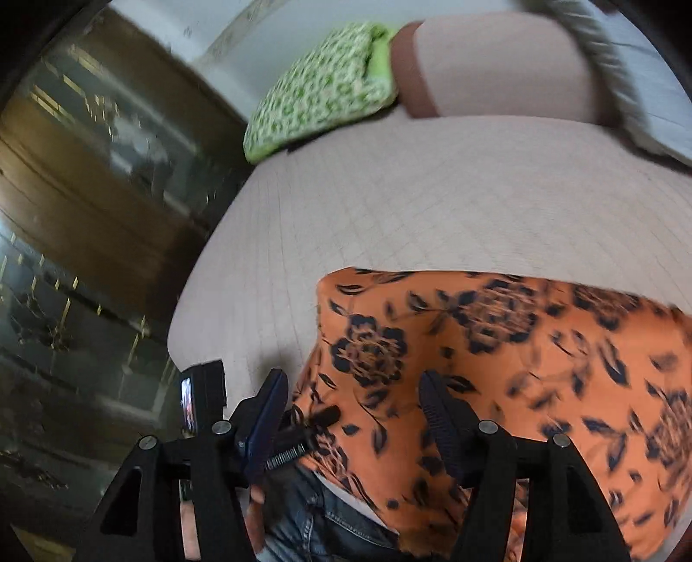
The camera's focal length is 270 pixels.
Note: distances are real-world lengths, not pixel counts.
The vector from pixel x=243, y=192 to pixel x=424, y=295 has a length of 71.0 centimeters.
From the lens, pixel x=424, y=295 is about 21.8 centimeters away.
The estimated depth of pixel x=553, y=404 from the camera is 14.1 centimeters.
